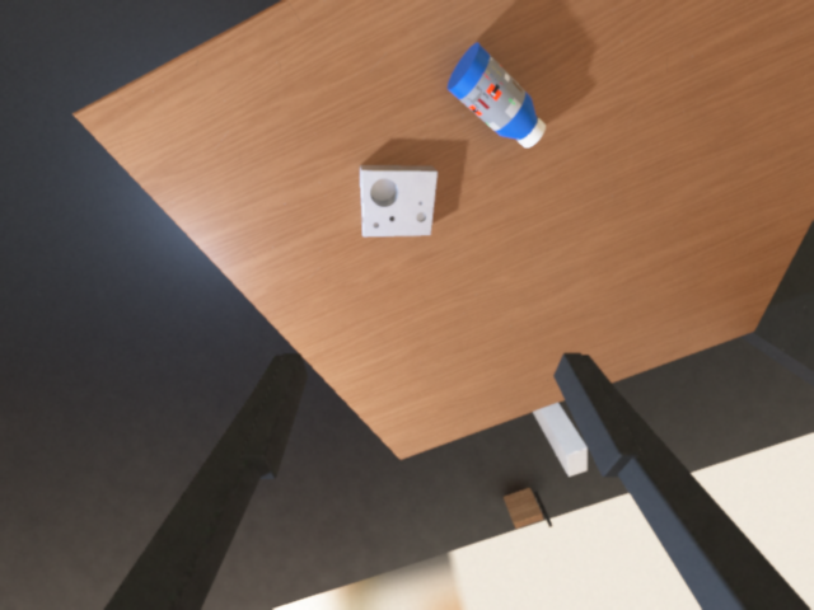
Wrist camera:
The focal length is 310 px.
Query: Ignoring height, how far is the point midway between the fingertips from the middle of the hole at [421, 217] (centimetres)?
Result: about 9 centimetres
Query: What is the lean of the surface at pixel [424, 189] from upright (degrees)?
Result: about 90°
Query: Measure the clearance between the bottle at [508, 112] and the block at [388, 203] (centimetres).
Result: about 7 centimetres
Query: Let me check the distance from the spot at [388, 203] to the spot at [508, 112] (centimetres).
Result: about 16 centimetres
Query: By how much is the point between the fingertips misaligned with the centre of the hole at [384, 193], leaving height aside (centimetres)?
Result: about 4 centimetres
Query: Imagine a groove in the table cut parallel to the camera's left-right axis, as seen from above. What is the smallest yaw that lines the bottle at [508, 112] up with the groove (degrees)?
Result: about 34°
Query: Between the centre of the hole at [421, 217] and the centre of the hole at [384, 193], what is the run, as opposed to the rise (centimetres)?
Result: about 6 centimetres
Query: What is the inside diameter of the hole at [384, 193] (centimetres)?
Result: about 3 centimetres
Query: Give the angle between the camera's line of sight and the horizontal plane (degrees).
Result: about 51°
